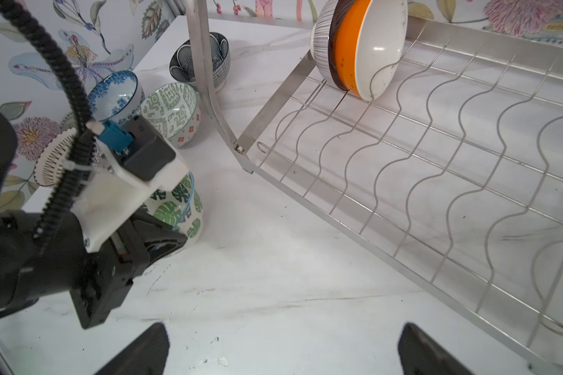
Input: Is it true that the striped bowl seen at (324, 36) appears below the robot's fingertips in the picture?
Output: no
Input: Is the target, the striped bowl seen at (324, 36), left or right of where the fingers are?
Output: right
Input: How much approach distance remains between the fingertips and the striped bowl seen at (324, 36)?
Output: approximately 270 mm
